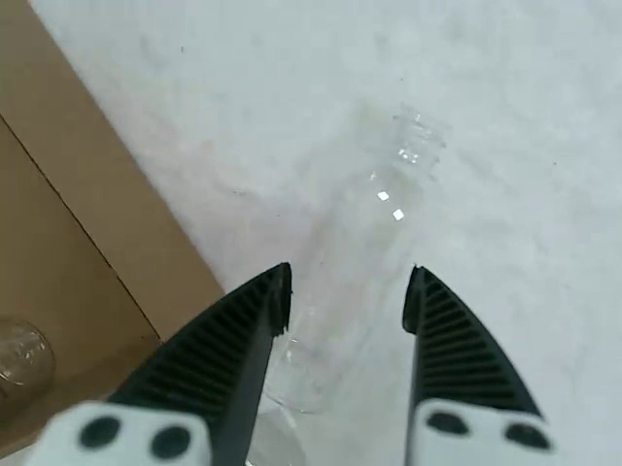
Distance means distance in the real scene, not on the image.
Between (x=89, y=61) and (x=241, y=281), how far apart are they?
0.11 metres

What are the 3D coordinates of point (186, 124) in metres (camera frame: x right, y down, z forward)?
(-0.057, -0.046, 0.185)

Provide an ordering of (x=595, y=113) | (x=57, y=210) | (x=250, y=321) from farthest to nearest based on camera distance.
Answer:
(x=57, y=210) > (x=595, y=113) > (x=250, y=321)

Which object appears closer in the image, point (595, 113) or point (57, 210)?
point (595, 113)

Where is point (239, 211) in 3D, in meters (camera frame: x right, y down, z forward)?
(-0.035, -0.010, 0.190)

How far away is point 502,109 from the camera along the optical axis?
0.16m

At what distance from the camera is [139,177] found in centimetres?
18.7

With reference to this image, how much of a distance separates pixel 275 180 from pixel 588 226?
0.12 meters

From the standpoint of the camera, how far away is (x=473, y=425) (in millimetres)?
76

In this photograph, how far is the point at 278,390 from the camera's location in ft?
0.68

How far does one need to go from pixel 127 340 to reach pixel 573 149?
210 mm

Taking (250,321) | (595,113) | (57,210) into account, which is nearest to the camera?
(250,321)

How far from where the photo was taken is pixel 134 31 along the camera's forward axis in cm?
18.0

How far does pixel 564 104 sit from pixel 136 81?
166 mm

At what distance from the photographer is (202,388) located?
8.7cm

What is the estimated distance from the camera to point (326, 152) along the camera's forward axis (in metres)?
0.17

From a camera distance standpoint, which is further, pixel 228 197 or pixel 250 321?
pixel 228 197

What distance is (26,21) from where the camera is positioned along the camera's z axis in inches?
7.02

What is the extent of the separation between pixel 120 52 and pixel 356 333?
6.09 inches

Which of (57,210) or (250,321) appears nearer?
(250,321)

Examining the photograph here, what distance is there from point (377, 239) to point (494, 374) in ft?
0.31

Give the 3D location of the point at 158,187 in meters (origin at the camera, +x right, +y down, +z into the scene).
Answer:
(-0.072, -0.020, 0.196)

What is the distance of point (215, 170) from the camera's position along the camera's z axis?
0.19 meters
